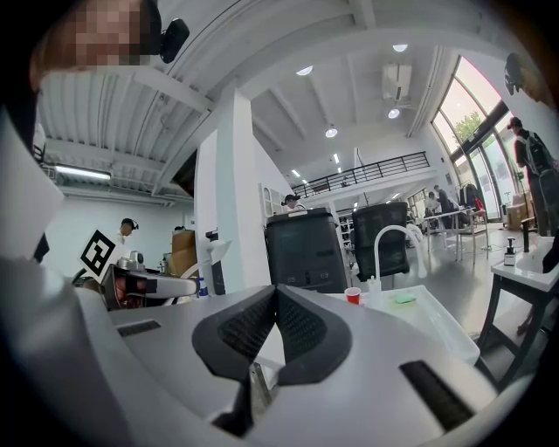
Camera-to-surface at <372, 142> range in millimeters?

4544 mm

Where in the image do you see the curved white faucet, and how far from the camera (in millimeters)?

<376, 255>, 481 mm

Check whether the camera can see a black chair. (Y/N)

Y

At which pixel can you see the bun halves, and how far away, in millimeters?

no bun halves in view

